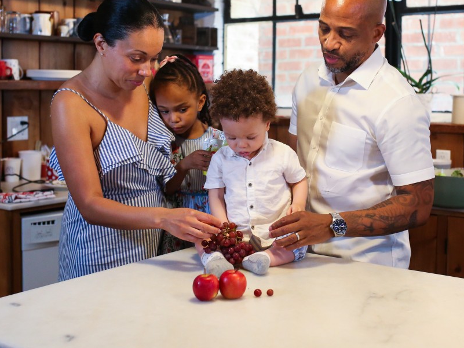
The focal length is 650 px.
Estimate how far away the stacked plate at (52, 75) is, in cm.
377.1
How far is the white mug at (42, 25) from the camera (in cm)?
384.8
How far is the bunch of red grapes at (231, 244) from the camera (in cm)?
169.8
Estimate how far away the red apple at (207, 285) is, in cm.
144.3
